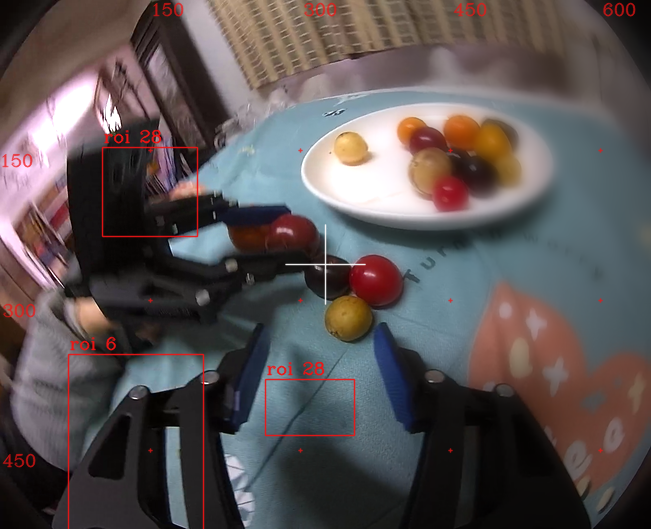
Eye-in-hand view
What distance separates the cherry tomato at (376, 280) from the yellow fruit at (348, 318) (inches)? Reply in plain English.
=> The distance is about 1.1 in.
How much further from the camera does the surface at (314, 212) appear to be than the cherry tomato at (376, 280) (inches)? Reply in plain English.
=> Around 3.8 in deeper.
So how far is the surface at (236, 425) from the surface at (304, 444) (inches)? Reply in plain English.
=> I'd say 2.5 in.
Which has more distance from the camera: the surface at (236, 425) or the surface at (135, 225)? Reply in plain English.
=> I think the surface at (135, 225).
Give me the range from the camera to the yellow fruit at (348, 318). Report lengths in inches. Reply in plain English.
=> 5.0 in, roughly.
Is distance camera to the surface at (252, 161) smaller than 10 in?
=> No
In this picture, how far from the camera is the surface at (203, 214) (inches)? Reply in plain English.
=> About 6.8 in from the camera.
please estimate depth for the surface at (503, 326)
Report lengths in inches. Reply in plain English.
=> About 4.0 in from the camera.
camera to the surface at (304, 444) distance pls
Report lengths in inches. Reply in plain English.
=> That's 4.1 in.
